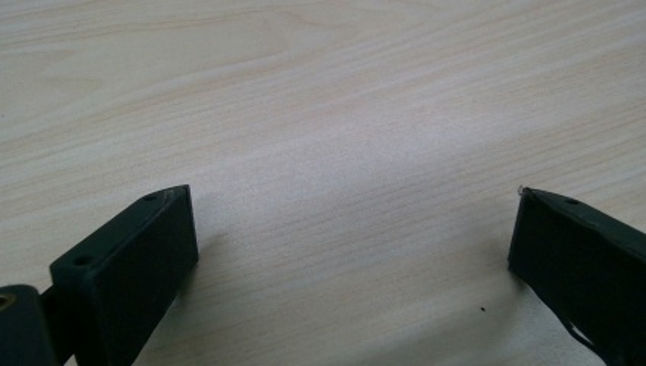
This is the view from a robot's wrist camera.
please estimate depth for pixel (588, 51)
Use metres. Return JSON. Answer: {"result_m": 0.136}
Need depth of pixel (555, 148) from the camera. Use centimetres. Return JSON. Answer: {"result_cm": 11.5}
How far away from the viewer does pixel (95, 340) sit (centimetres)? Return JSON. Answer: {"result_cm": 5.6}
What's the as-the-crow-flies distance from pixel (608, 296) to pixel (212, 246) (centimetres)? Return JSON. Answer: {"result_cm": 9.5}
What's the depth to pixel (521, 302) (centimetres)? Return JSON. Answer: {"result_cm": 9.2}
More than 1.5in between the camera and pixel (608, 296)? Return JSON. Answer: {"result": true}
